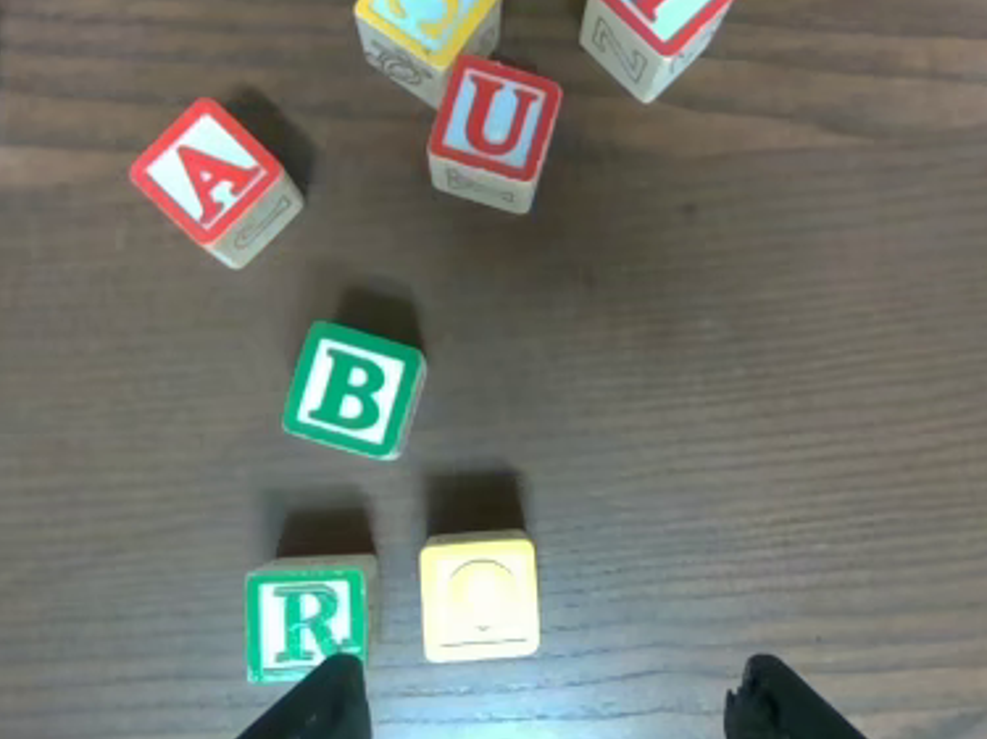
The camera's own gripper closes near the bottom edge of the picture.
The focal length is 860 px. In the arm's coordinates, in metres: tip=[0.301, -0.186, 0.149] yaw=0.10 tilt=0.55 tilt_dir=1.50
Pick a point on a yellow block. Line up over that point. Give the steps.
Yellow block: at (475, 564)
Where the gripper would land: (487, 576)
Offset right in the image ~ -0.003 m
Offset up in the image ~ 0.003 m
Image right, in the arm's axes = (cos(yaw), sin(yaw)) = (cos(0.10), sin(0.10)) = (0.995, 0.100)
Image up, in the arm's axes = (-sin(yaw), cos(yaw)) = (-0.100, 0.995)
Move = offset right * image right + offset up * image up = -0.003 * (0.995, 0.100) + 0.003 * (-0.100, 0.995) = (-0.003, 0.003) m
Goal = tip + move = (0.301, -0.186) + (-0.003, 0.003) = (0.298, -0.183) m
Length of the move = sqrt((-0.003)**2 + 0.003**2) = 0.004 m
Lined up before moving (within 0.02 m)? 0.004 < 0.02, so yes
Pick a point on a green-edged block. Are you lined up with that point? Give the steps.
Green-edged block: at (359, 380)
Where the gripper would land: (487, 576)
Offset right in the image ~ -0.034 m
Offset up in the image ~ 0.051 m
Image right, in the arm's axes = (cos(yaw), sin(yaw)) = (cos(0.10), sin(0.10)) = (0.995, 0.100)
Image up, in the arm's axes = (-sin(yaw), cos(yaw)) = (-0.100, 0.995)
Move = offset right * image right + offset up * image up = -0.034 * (0.995, 0.100) + 0.051 * (-0.100, 0.995) = (-0.039, 0.047) m
Goal = tip + move = (0.301, -0.186) + (-0.039, 0.047) = (0.262, -0.139) m
Length of the move = sqrt((-0.039)**2 + 0.047**2) = 0.061 m
Lined up (within 0.02 m)? 0.061 >= 0.02, so no
